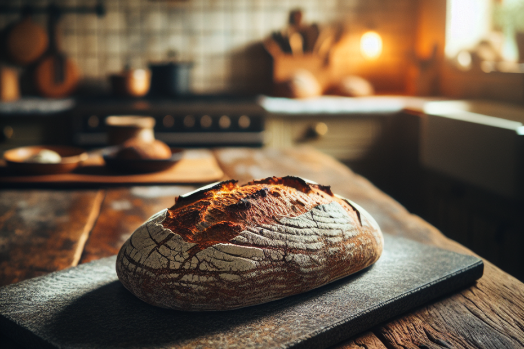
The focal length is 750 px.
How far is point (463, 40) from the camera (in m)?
3.670
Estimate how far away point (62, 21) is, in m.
3.780
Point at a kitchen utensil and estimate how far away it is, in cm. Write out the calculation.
Position in the image: (56, 68)
Edge pixels: (52, 13), (58, 97)
Apparent span = sqrt((58 - 52)^2 + (97 - 13)^2) = 84 px
Real span ≈ 42.4 cm
Distance from the camera = focal length * real span / apparent span = 750 * 42.4 / 84 = 378.6 cm
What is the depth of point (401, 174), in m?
3.445
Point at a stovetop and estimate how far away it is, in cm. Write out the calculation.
Position in the image: (177, 120)
Edge pixels: (74, 117), (262, 122)
Apparent span = sqrt((262 - 74)^2 + (122 - 117)^2) = 188 px
Real span ≈ 82.8 cm
Distance from the camera = focal length * real span / apparent span = 750 * 82.8 / 188 = 330.3 cm
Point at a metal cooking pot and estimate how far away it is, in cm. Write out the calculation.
Position in the image: (171, 79)
Edge pixels: (151, 83), (190, 74)
Apparent span = sqrt((190 - 151)^2 + (83 - 74)^2) = 40 px
Real span ≈ 19.2 cm
Distance from the camera = focal length * real span / apparent span = 750 * 19.2 / 40 = 360.0 cm
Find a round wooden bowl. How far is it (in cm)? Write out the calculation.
Position in the image: (44, 168)
Edge pixels: (5, 161), (87, 157)
Apparent span = sqrt((87 - 5)^2 + (161 - 157)^2) = 82 px
Real span ≈ 23.2 cm
Distance from the camera = focal length * real span / apparent span = 750 * 23.2 / 82 = 212.2 cm
